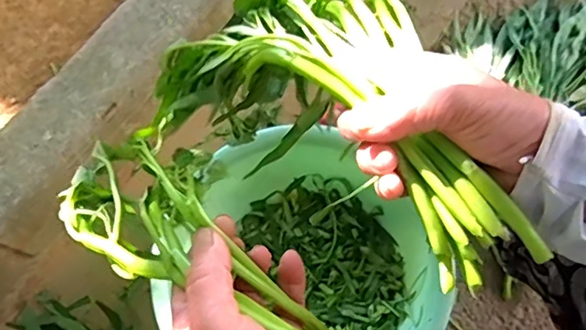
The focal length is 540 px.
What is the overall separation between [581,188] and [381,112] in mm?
108

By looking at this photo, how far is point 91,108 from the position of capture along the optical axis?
26.90 inches

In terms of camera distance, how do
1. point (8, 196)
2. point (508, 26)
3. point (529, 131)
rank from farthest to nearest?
point (508, 26)
point (8, 196)
point (529, 131)

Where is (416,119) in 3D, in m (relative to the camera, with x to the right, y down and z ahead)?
(0.061, -0.022, 0.266)

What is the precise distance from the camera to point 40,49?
78.2 cm

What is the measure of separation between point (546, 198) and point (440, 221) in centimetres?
5.4

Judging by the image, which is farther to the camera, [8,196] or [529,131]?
[8,196]

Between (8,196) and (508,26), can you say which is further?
(508,26)

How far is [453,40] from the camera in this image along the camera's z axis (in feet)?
2.76

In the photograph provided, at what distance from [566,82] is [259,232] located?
0.50 meters

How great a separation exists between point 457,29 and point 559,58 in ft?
0.52

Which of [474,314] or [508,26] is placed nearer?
[474,314]

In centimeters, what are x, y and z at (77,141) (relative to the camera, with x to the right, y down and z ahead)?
(-26.1, -2.7, 67.8)

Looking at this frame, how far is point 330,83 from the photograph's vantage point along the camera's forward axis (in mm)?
296

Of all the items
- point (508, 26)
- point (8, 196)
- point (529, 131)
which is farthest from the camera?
point (508, 26)

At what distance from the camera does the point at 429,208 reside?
0.942 feet

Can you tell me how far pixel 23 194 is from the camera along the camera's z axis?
65.7cm

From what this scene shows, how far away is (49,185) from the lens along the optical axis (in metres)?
0.67

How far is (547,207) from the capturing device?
10.62 inches

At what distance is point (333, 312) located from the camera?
68.7cm

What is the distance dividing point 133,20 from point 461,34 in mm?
483

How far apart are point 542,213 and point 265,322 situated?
0.503 feet

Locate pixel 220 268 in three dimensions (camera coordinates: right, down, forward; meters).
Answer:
(-0.036, 0.053, 0.273)
